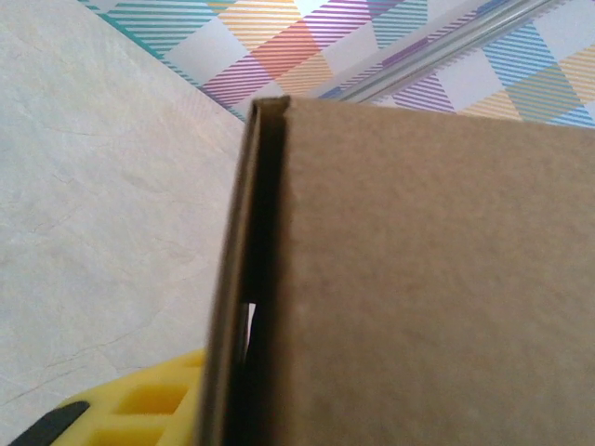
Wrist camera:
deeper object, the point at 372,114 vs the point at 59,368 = the point at 59,368
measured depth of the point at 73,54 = 29.2 centimetres
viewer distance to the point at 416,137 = 6.9 centimetres
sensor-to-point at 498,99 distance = 65.4 centimetres
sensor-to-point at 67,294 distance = 20.1 centimetres
